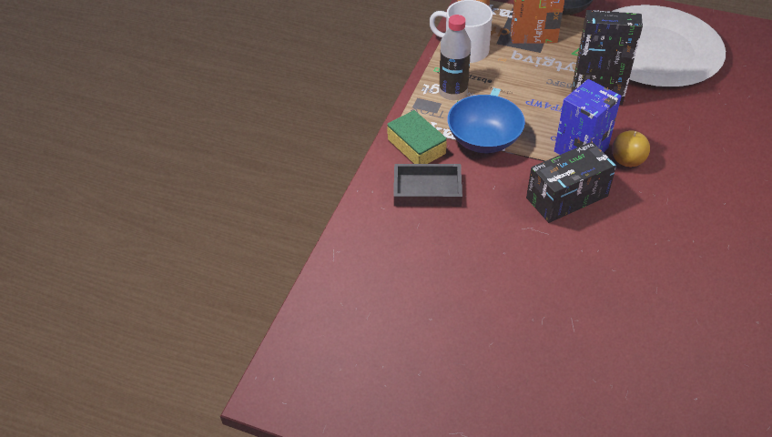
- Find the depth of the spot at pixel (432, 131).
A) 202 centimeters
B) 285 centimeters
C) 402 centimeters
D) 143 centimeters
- D)
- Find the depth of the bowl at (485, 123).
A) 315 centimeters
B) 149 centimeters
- B)
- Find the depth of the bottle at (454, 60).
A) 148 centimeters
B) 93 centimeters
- A)
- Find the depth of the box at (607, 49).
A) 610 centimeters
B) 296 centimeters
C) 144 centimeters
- C)
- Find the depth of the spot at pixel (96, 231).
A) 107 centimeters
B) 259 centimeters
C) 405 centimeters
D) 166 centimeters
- B)
